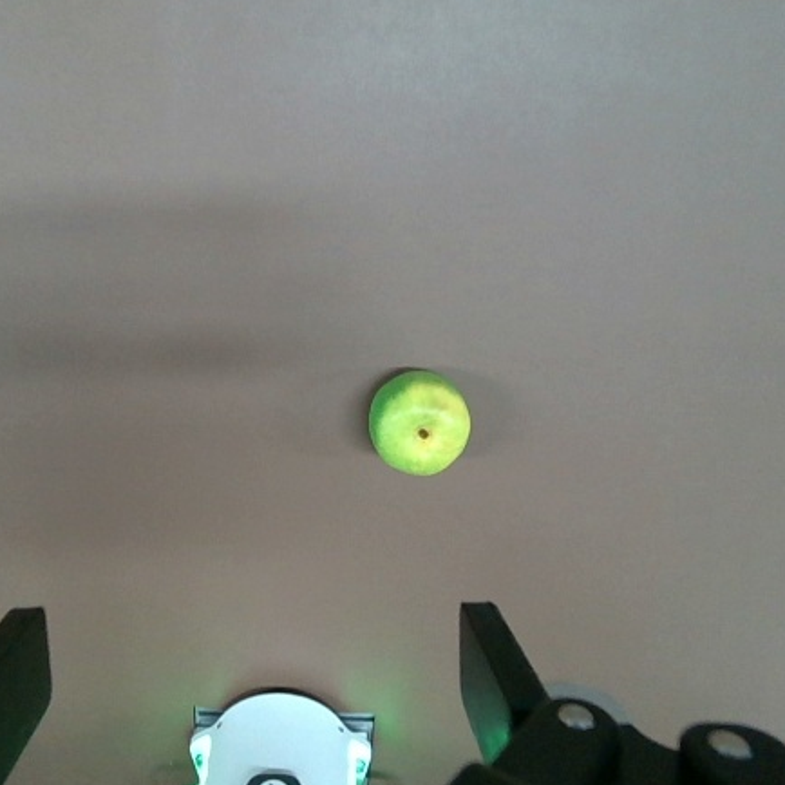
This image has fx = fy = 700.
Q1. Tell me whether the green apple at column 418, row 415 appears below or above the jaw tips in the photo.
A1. In the photo, the green apple at column 418, row 415 is above the jaw tips.

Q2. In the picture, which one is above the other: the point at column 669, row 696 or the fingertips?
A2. In the picture, the fingertips are above the point at column 669, row 696.

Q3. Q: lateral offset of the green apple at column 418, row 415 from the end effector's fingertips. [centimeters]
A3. Approximately 10.4 cm right.

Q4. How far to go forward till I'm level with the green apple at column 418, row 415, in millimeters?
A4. Something like 370 mm.

